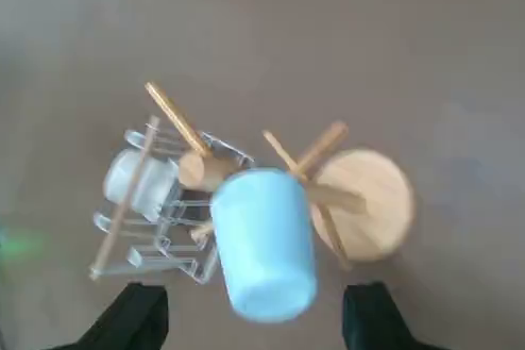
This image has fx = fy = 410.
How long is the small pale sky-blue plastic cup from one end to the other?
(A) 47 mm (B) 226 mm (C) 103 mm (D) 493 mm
C
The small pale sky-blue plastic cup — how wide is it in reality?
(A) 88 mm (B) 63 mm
B
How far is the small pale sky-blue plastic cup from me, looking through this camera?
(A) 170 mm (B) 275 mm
B
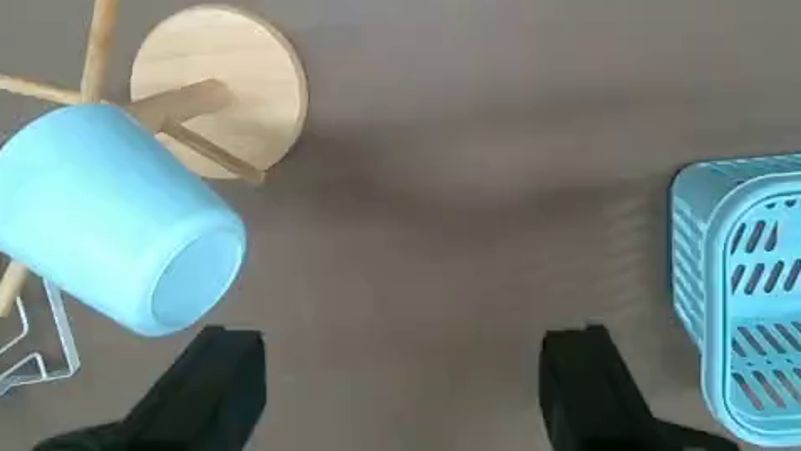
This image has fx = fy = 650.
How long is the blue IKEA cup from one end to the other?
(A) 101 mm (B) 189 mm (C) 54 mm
A
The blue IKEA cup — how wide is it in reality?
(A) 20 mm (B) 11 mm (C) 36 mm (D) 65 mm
D
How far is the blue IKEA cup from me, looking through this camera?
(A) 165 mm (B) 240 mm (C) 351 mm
B
